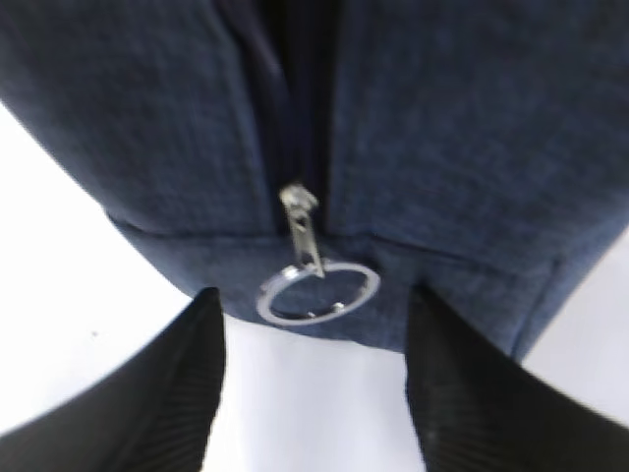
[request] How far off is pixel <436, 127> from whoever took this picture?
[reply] Approx. 69 mm.
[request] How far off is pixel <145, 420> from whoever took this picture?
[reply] Approx. 70 mm.
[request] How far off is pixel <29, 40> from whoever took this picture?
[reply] Approx. 67 mm.
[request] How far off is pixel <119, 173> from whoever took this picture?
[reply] Approx. 91 mm.
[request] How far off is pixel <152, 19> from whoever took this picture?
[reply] Approx. 62 mm.
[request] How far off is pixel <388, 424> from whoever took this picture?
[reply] Approx. 163 mm.
